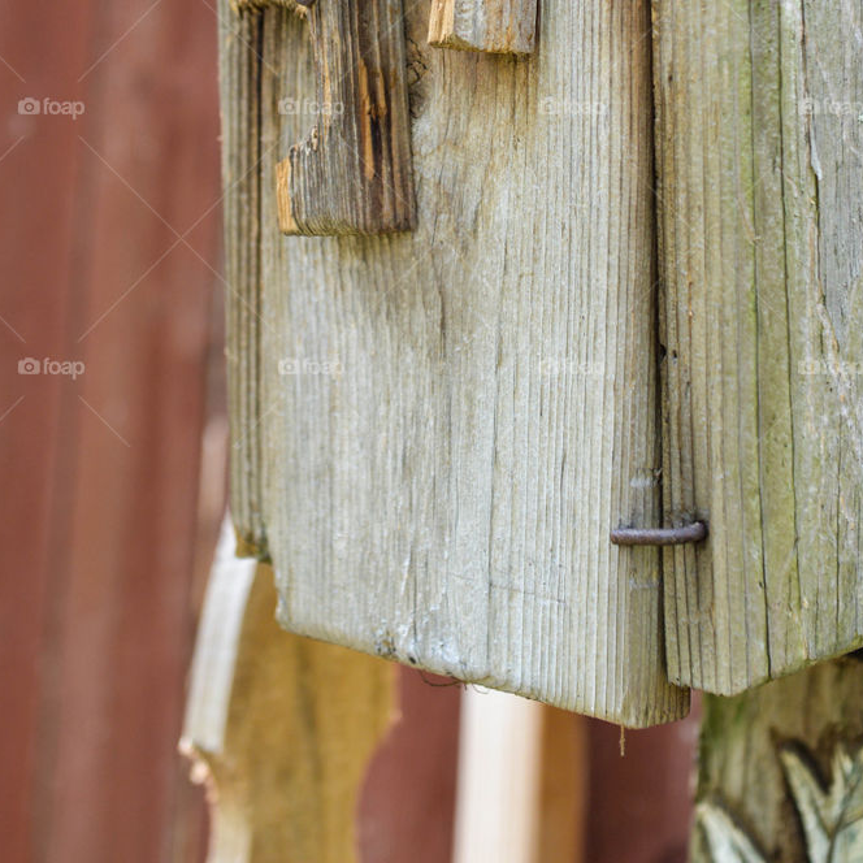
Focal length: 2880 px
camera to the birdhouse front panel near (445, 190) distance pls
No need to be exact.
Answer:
27 inches.
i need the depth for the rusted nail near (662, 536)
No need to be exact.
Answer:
25 inches.
